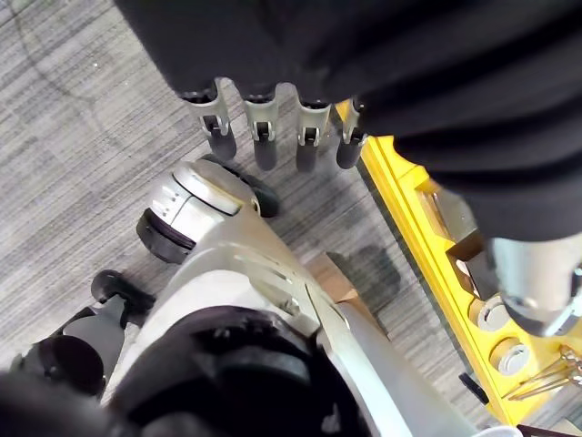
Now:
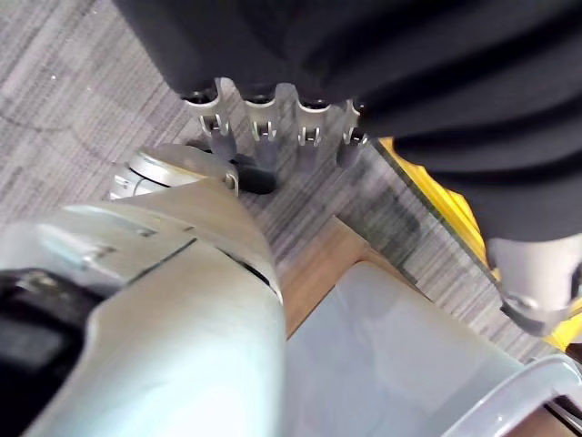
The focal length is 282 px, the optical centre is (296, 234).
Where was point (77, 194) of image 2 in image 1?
[83, 176]
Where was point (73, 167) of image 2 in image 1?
[87, 150]
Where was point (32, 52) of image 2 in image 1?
[82, 37]
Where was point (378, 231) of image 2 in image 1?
[362, 276]
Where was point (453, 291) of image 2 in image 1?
[419, 350]
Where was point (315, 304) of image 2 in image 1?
hidden
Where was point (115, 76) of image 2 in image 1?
[155, 79]
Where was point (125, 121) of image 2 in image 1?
[153, 121]
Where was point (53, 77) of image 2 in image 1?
[95, 65]
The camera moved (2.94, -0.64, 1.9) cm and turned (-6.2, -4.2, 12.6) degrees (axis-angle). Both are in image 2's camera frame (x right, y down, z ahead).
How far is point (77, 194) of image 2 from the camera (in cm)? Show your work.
Match in image 1: (83, 176)
Lens distortion: small
Corrected for the turn = (83, 176) rotated by (6.2, 4.2, -12.6) degrees = (100, 192)
Disparity in x = 100 − 77 = 23 px
Pixels from centre = 100 − 296 = -196 px
Depth = (focal length × move right − pixels from centre × move ahead) ÷ disparity = (282 × 2.94 − (-196) × 1.9) ÷ 23 = (829.08 − (-372.4)) ÷ 23 = 1201.48 ÷ 23 = 52.2 cm
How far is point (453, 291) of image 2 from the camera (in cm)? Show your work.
Match in image 1: (419, 350)
Lens distortion: small
Corrected for the turn = (419, 350) rotated by (6.2, 4.2, -12.6) degrees = (459, 288)
Disparity in x = 459 − 453 = 6 px, too small to triangulate
Depth by eye ≈ 79.3 cm
